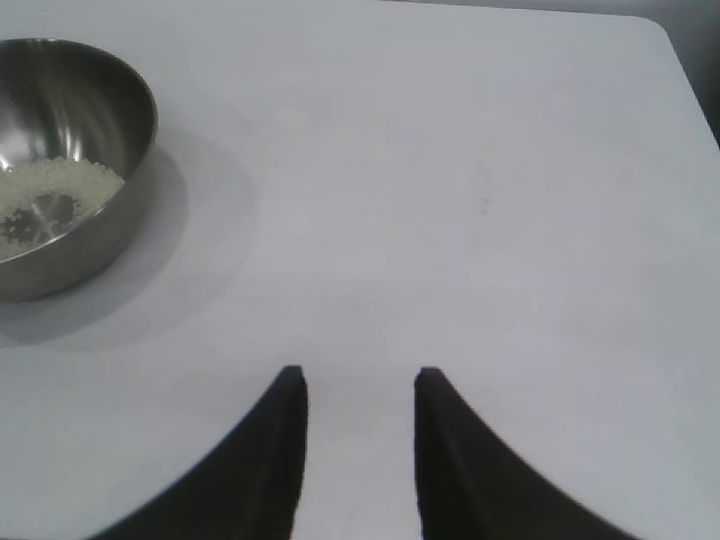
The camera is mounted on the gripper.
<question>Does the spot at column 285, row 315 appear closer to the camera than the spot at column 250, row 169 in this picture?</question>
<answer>Yes</answer>
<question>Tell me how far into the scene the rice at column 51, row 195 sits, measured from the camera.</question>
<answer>441 millimeters</answer>
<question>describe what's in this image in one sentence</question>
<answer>A metal bowl holding some white grains sits at the left of an otherwise empty white tabletop, with two dark gripper fingers at the bottom of the frame.</answer>
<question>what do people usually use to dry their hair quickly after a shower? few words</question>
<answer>A hair dryer</answer>
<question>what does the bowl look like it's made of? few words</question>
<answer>Metal, probably stainless steel</answer>
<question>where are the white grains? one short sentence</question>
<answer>The white grains are in the bowl.</answer>
